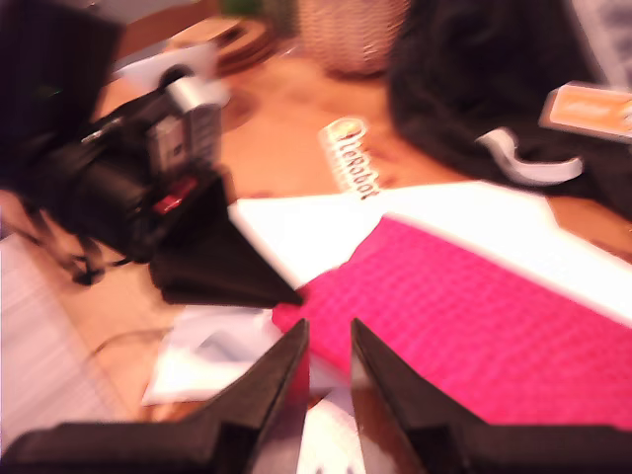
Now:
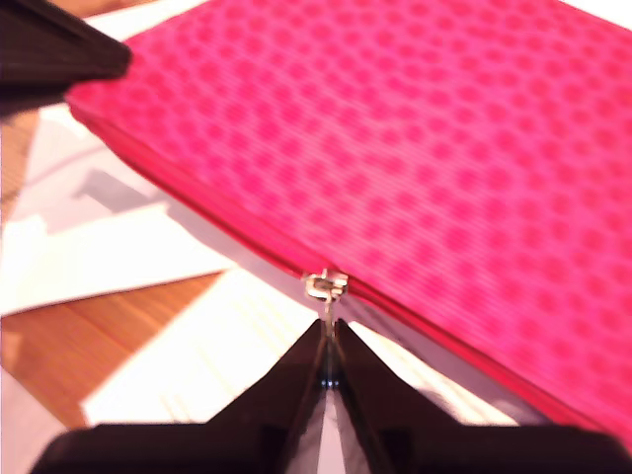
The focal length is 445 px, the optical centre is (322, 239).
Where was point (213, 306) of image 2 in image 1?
hidden
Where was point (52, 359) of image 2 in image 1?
hidden
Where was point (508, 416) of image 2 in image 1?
out of view
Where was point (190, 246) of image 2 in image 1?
hidden
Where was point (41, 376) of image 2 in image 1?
hidden
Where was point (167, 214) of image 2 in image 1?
hidden
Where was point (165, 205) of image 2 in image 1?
hidden
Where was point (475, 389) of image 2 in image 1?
out of view
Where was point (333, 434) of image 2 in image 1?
out of view
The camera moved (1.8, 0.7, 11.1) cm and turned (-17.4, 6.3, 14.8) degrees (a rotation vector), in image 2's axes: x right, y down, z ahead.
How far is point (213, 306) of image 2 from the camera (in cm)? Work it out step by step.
Match in image 1: hidden, so can't triangulate
Depth ≈ 17.7 cm
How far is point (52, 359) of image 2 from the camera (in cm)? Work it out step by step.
Match in image 1: hidden, so can't triangulate
Depth ≈ 18.5 cm
